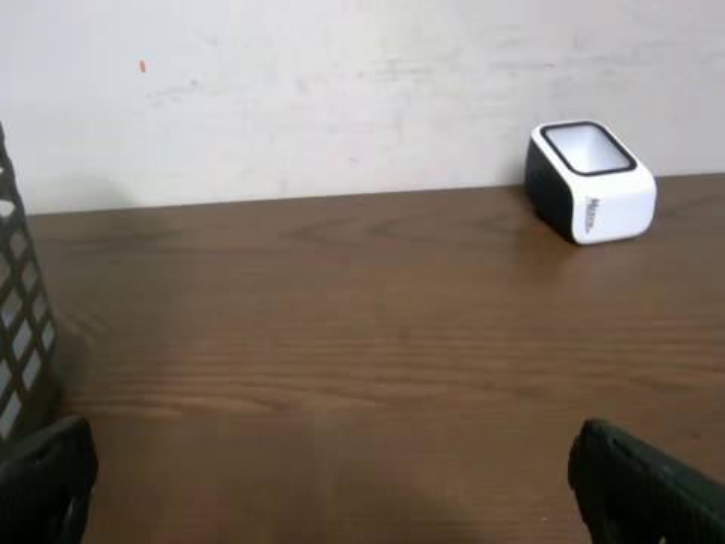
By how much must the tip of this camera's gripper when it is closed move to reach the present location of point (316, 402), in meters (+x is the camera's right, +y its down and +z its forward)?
(-0.024, 0.053, 0.231)

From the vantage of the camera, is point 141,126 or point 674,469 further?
point 141,126

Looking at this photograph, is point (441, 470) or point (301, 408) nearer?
point (441, 470)

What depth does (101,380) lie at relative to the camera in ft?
1.128

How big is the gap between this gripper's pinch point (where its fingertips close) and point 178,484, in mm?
221

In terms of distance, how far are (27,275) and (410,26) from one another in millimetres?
432

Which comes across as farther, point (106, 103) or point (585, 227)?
point (106, 103)

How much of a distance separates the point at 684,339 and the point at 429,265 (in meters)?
0.207

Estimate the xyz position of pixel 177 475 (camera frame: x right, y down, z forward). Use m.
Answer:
(-0.108, 0.119, 0.278)

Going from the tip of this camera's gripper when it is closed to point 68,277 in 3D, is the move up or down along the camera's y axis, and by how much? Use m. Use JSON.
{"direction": "up", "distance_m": 0.029}

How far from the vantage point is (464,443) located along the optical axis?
0.978ft

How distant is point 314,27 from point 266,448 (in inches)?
16.61

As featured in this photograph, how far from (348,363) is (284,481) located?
0.339 ft

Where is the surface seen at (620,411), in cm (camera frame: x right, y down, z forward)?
(16.2, 8.8, 31.9)

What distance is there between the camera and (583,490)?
9.3 centimetres

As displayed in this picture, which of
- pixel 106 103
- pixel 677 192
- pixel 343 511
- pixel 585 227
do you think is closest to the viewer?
pixel 343 511

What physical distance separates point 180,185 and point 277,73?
0.178 meters

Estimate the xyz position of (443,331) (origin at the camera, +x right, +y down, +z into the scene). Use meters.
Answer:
(0.062, 0.046, 0.387)

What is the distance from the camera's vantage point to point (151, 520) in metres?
0.254

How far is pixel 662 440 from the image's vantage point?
0.300 meters

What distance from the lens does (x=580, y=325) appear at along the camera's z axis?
1.283 ft

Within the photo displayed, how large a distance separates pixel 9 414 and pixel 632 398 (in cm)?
37.3

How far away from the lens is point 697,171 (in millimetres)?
636

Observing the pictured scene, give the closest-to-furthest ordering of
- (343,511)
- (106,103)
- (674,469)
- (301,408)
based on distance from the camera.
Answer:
(674,469), (343,511), (301,408), (106,103)

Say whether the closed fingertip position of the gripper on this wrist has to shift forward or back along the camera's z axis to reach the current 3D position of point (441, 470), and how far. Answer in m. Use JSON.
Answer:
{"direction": "forward", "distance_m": 0.187}

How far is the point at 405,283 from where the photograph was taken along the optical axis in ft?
1.466

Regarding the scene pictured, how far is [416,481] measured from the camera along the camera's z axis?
276 millimetres
